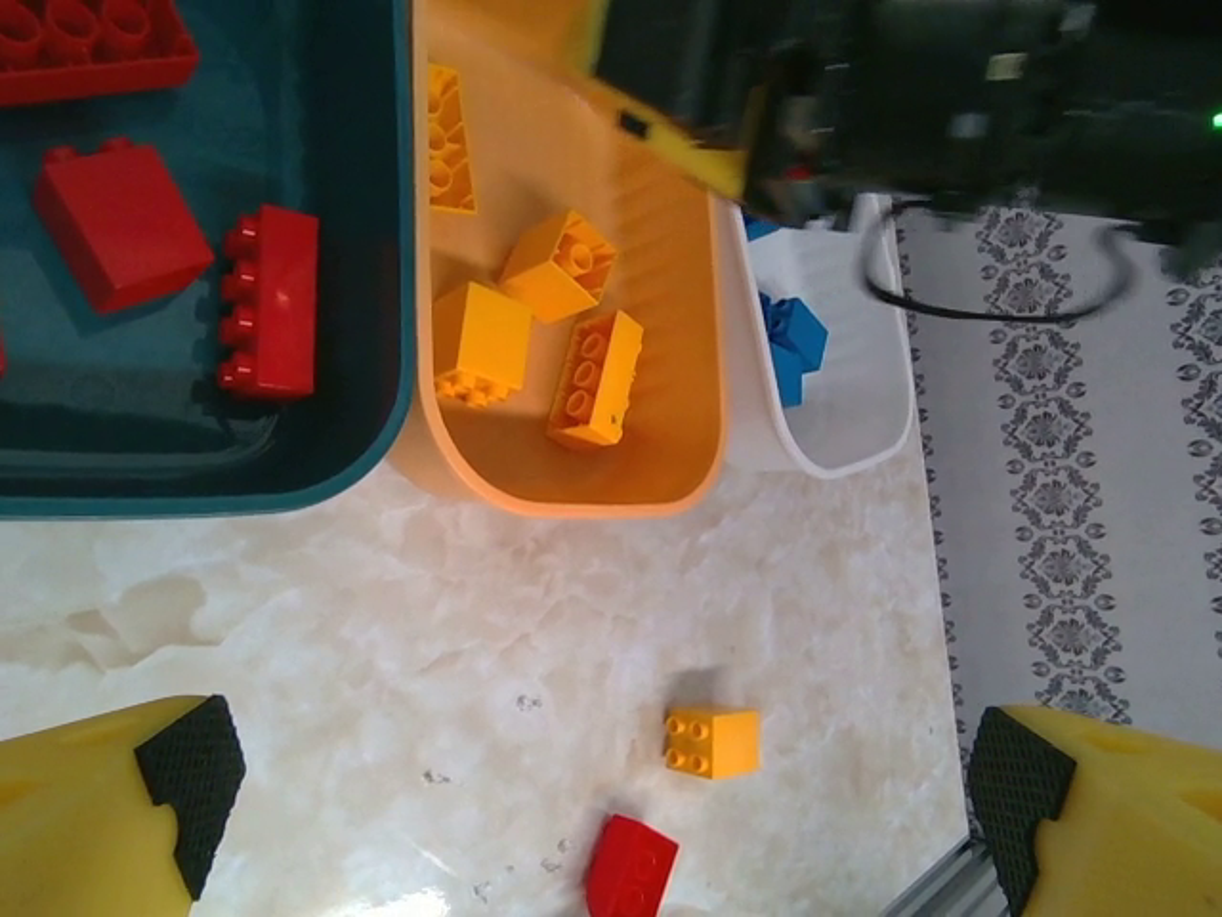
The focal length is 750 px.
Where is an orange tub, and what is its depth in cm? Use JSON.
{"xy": [548, 153], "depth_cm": 38.4}
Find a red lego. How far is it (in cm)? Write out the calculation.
Location: (270, 285)
Endpoints: (265, 397), (273, 206)
Size in the image = sqrt((273 - 265)^2 + (397 - 206)^2) = 191 px
Real size: about 6.6 cm
Distance = focal length * real size / size in the image = 750 * 6.6 / 191 = 25.9 cm
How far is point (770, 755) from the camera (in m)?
0.457
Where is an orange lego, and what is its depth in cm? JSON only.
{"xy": [558, 268], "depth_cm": 32.3}
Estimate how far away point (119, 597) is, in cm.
24.2
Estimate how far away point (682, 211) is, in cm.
37.8
